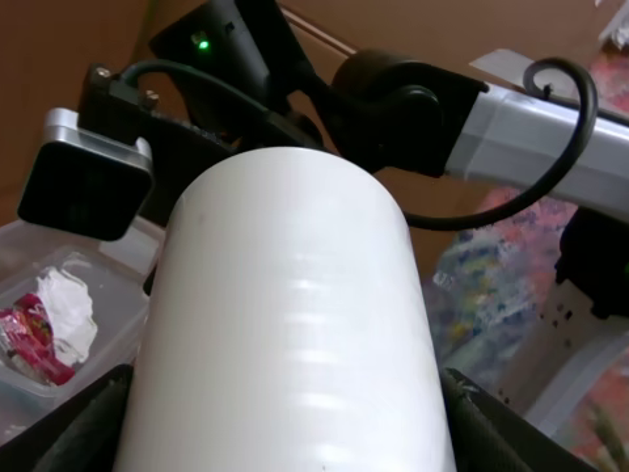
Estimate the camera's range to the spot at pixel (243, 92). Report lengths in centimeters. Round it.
22cm
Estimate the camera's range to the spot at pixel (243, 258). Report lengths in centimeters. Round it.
8cm
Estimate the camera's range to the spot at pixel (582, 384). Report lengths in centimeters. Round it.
37cm
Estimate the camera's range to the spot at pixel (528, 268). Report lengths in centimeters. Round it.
96cm
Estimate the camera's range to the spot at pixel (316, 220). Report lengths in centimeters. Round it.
9cm
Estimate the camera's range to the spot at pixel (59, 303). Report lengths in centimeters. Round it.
50cm
